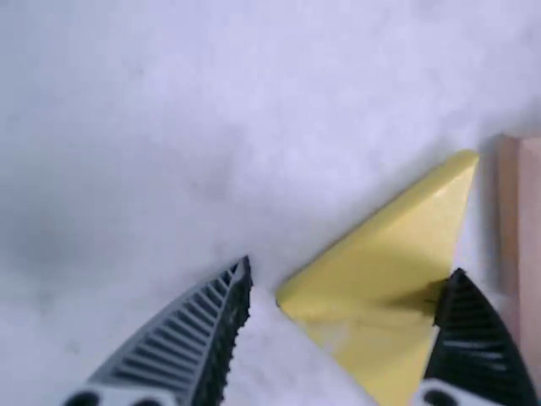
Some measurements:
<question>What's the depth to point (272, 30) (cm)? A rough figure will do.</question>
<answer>10</answer>
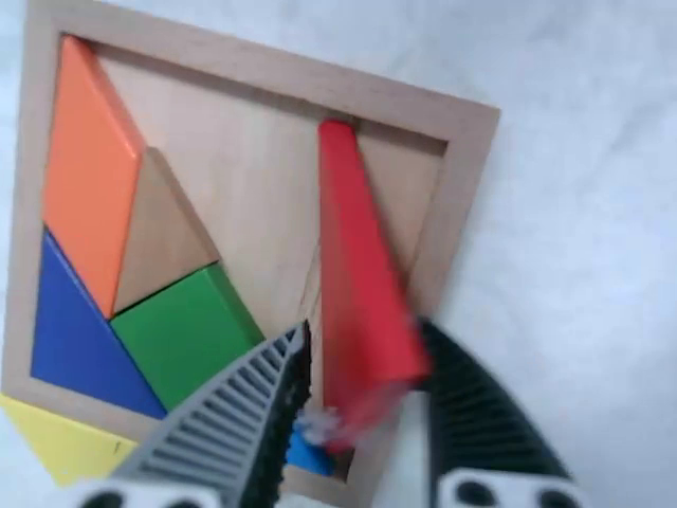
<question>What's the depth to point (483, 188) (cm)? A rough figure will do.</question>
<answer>13</answer>
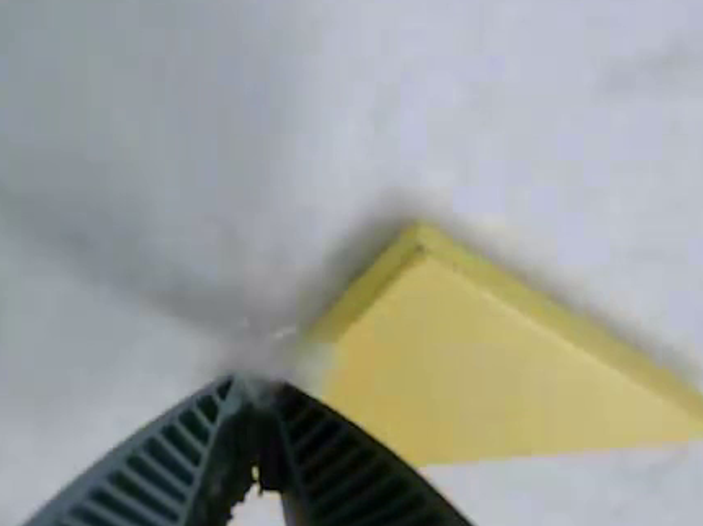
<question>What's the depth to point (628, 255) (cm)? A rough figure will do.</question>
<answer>11</answer>
